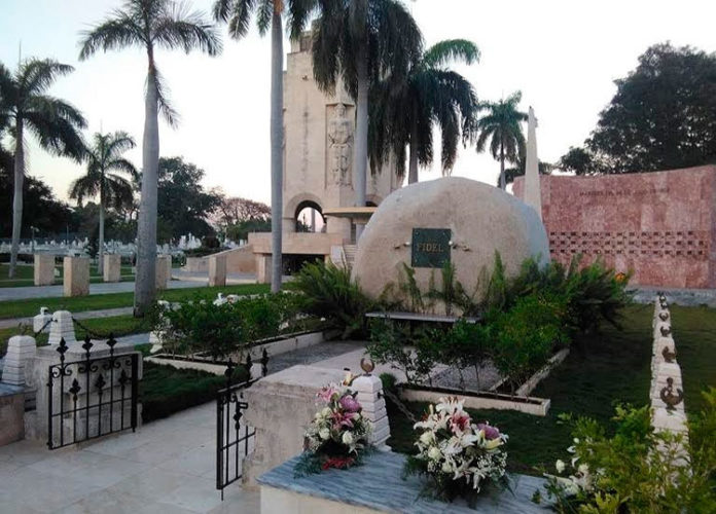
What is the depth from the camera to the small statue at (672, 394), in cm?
308.8
